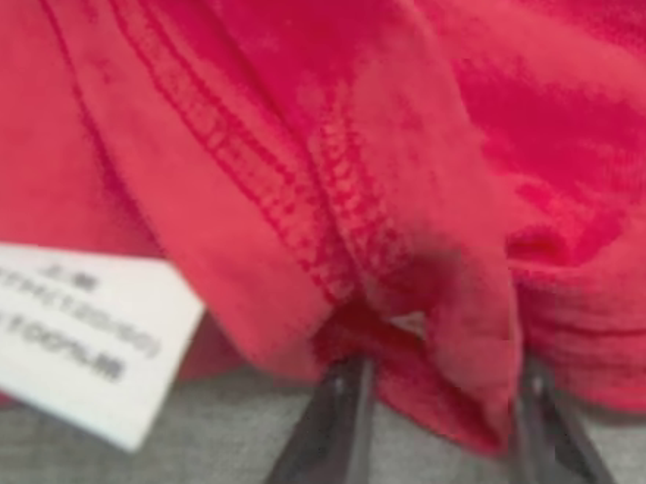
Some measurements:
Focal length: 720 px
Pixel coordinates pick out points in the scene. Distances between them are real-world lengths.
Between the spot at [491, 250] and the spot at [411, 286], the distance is 1.2 cm.
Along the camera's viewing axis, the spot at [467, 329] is 8.9 cm out.
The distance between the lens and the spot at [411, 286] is 9.1 cm.
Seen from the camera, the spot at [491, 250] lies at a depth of 8.5 cm.
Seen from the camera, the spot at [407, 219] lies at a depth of 8.7 cm.
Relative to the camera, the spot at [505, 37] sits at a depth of 11.3 cm.
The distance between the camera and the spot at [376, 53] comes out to 9.7 cm.
